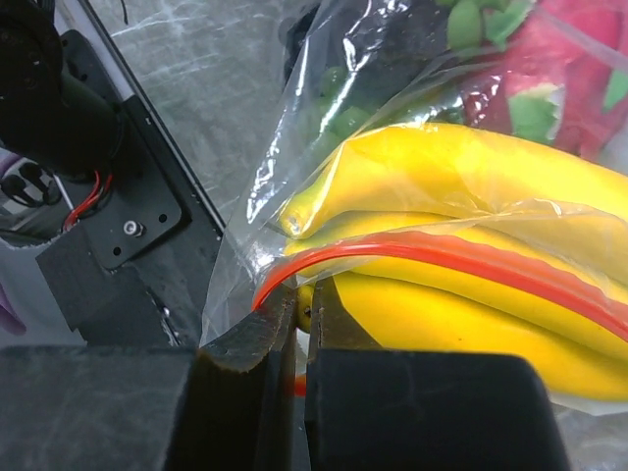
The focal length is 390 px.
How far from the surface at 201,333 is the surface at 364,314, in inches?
6.0
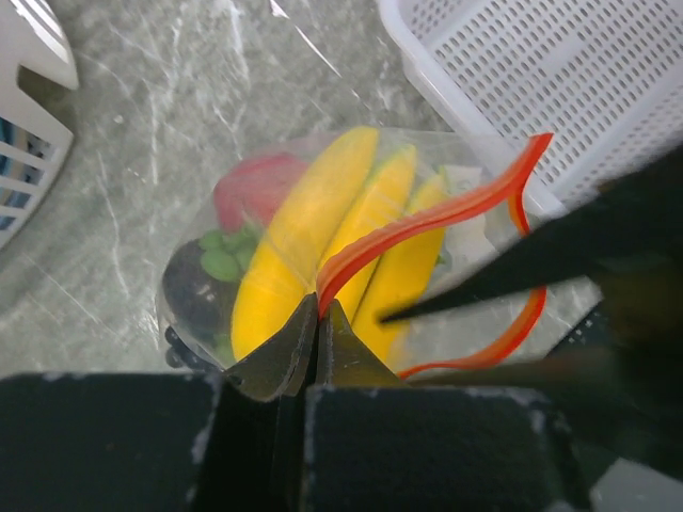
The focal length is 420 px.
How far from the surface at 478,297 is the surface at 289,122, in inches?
12.3
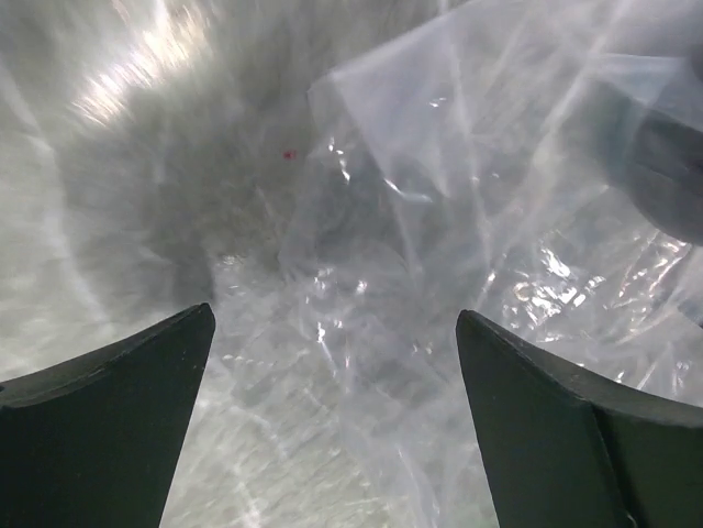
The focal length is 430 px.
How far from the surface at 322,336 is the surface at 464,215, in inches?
2.9
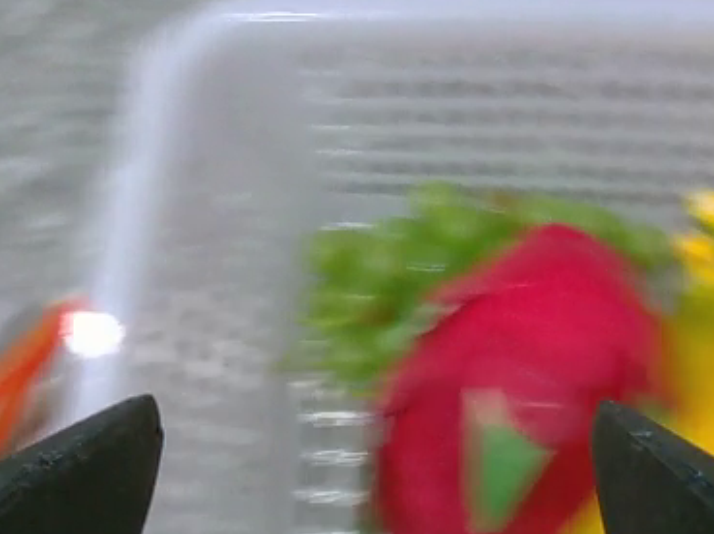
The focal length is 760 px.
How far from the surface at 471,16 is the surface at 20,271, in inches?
9.2
